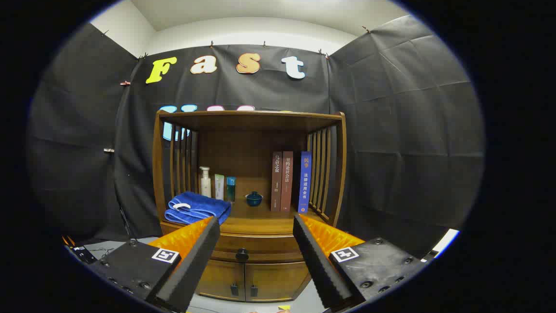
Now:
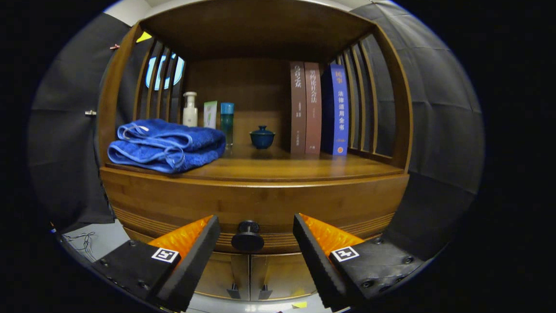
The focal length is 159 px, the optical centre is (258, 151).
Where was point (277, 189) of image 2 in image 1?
[254, 239]
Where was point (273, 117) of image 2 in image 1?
[262, 181]
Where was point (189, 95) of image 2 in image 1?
[204, 169]
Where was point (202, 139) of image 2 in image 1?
[220, 213]
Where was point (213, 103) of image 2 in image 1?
[221, 176]
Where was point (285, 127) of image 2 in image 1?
[269, 191]
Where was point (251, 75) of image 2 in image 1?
[247, 148]
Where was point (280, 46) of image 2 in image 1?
[268, 129]
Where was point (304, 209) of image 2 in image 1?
[267, 246]
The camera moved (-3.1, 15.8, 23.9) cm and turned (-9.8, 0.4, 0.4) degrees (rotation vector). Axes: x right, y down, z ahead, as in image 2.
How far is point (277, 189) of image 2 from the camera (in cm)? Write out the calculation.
In image 1: (254, 239)
Lens distortion: too large to triangulate
Depth by eye ~ 17.3 cm
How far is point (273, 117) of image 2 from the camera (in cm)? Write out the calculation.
In image 1: (262, 181)
Lens distortion: too large to triangulate
Depth by eye ~ 50.6 cm
